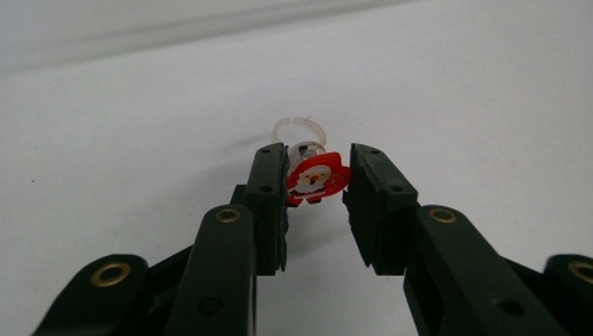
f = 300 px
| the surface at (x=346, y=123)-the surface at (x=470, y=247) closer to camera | The surface at (x=470, y=247). |
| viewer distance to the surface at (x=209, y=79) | 14.6 centimeters. |
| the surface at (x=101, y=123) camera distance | 12.9 centimeters. |
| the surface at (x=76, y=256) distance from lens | 10.9 centimeters. |
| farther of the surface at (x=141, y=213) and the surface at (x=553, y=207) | The surface at (x=553, y=207). |
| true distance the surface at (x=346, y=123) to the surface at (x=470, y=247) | 9.7 centimeters. |
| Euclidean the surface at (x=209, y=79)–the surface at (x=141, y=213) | 6.9 centimeters. |
